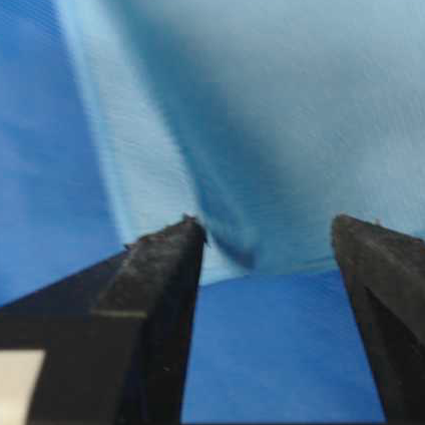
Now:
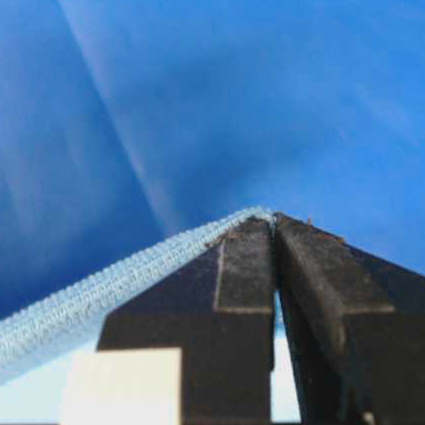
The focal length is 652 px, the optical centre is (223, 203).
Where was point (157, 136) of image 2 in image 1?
out of view
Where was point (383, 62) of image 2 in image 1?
out of view
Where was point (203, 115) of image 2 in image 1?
out of view
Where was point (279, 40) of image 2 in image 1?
out of view
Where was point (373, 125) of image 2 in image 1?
out of view
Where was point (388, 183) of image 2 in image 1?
out of view
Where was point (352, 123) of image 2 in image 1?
out of view
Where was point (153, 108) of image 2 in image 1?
out of view
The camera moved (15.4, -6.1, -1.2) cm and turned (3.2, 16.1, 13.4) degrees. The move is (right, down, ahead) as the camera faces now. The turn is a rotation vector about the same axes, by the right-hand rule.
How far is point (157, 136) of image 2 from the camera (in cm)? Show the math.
Same point in image 1: out of view, so can't triangulate
Depth ~ 25.6 cm
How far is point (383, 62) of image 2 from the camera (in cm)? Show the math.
Same point in image 1: out of view, so can't triangulate
Depth ~ 28.0 cm
